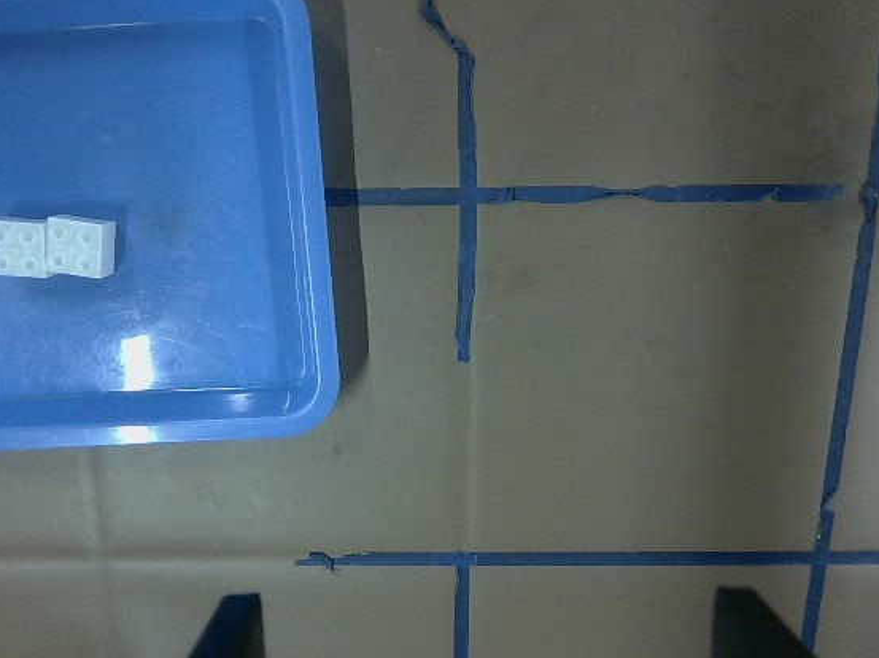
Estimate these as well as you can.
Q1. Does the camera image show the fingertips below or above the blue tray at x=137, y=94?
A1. below

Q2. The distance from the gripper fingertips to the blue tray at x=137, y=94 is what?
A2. 37.8 centimetres

